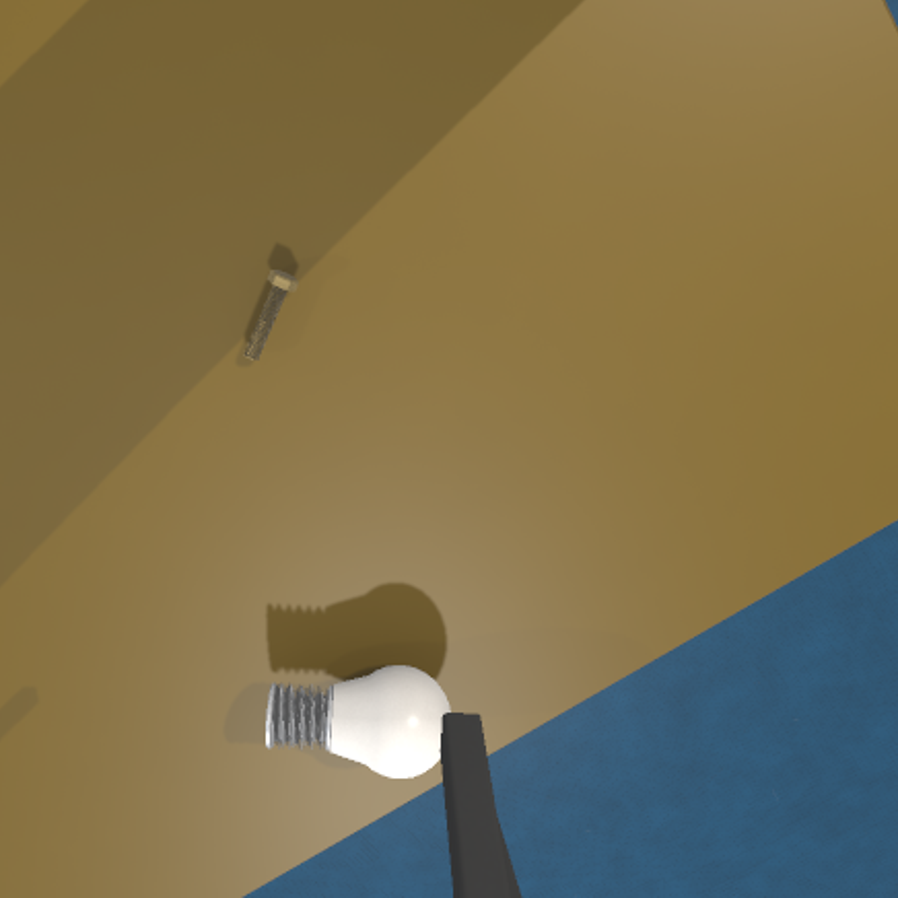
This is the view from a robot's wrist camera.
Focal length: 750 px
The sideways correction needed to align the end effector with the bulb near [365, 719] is 18 mm right.
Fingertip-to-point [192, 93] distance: 215 mm.
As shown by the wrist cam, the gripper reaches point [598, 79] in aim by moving up.
